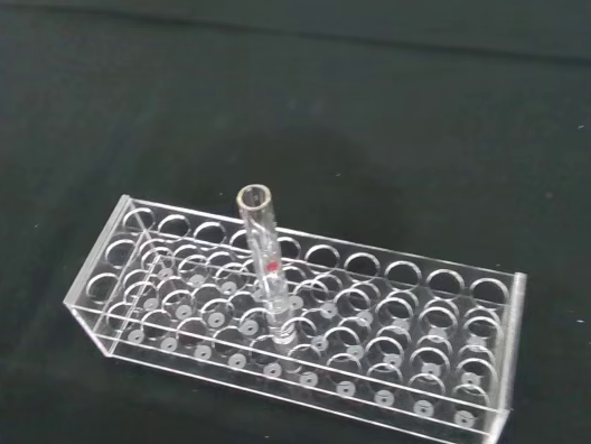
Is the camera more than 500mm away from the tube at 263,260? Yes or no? no
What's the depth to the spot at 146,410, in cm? 43.0cm
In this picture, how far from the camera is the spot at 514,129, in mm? 538mm
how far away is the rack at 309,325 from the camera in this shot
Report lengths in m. 0.441m
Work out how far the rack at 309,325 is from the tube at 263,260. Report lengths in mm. 99mm
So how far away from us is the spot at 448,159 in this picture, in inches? 20.7in
